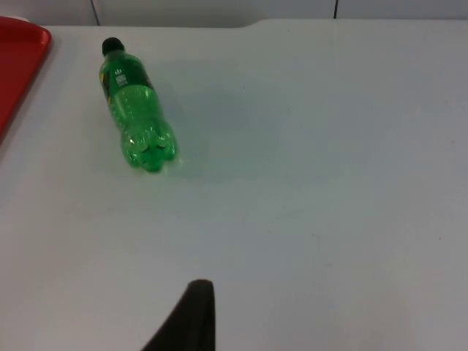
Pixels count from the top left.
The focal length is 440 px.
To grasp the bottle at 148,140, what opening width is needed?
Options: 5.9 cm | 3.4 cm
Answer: 5.9 cm
